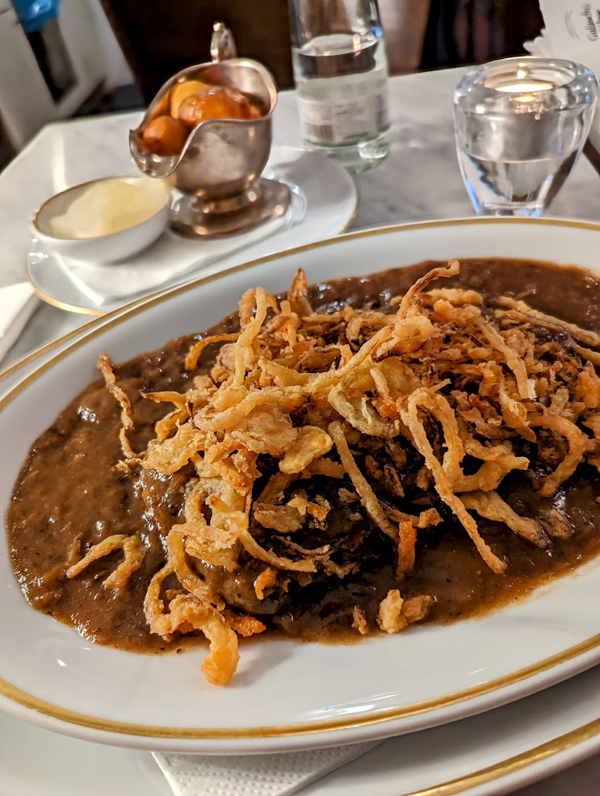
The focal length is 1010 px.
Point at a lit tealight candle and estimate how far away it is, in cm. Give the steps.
Position in the image: (524, 86)
Opposite edges: (494, 87), (553, 85)
Size in pixels = √((553 − 494)² + (87 − 85)²) = 59 px
Real size ≈ 3.6 cm
Depth = focal length × real size / size in pixels = 1010 × 3.6 / 59 = 61.6 cm
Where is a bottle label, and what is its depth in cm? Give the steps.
Position in the image: (343, 119)
Opposite edges: (300, 123), (388, 115)
Size in pixels = √((388 − 300)² + (123 − 115)²) = 88 px
Real size ≈ 6.1 cm
Depth = focal length × real size / size in pixels = 1010 × 6.1 / 88 = 70.0 cm
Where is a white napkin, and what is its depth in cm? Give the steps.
Position in the image: (253, 771)
Opposite edges: (167, 779), (375, 745)
Size in pixels = √((375 − 167)² + (779 − 745)²) = 211 px
Real size ≈ 8.4 cm
Depth = focal length × real size / size in pixels = 1010 × 8.4 / 211 = 40.2 cm
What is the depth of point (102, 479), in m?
0.487
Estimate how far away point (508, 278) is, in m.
0.542
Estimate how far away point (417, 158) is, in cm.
71.0
